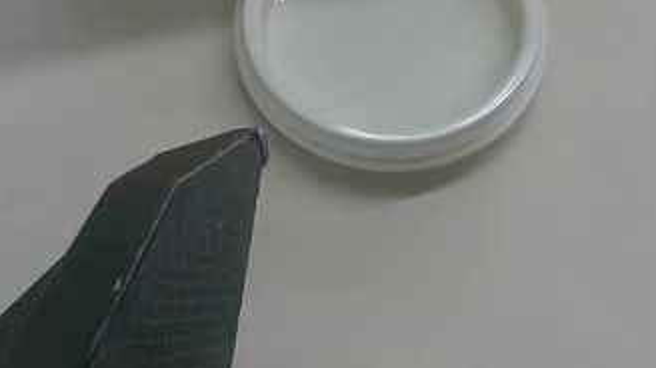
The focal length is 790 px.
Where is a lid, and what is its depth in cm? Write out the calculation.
Position in the image: (391, 27)
Edges: (237, 36), (547, 36)
Apparent size = 547 - 237 = 310 px
Real size ≈ 8.4 cm
Depth = focal length * real size / apparent size = 790 * 8.4 / 310 = 21.4 cm
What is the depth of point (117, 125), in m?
0.205
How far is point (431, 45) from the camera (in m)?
0.217
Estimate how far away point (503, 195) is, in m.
0.199
